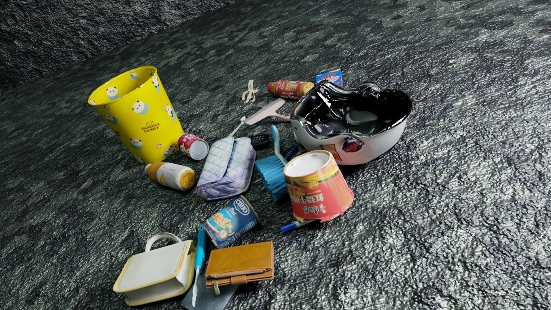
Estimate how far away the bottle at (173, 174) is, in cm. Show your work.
Edge pixels: (144, 168), (195, 181)
True span: about 15.0 cm
Apparent span = sqrt((195 - 144)^2 + (181 - 168)^2) = 53 px
Focal length: about 390 px
Depth = focal length * true span / apparent span = 390 * 15.0 / 53 = 110.4 cm
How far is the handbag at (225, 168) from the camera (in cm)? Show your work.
Edge pixels: (226, 137), (225, 198)
True span: about 16.3 cm
Apparent span = sqrt((226 - 225)^2 + (198 - 137)^2) = 61 px
Depth = focal length * true span / apparent span = 390 * 16.3 / 61 = 104.2 cm
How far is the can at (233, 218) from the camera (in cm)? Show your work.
Edge pixels: (210, 237), (252, 207)
True span: about 11.6 cm
Apparent span = sqrt((252 - 210)^2 + (237 - 207)^2) = 52 px
Depth = focal length * true span / apparent span = 390 * 11.6 / 52 = 87.0 cm
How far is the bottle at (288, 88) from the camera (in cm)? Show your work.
Edge pixels: (267, 85), (312, 87)
True span: about 15.0 cm
Apparent span = sqrt((312 - 267)^2 + (87 - 85)^2) = 45 px
Depth = focal length * true span / apparent span = 390 * 15.0 / 45 = 130.0 cm
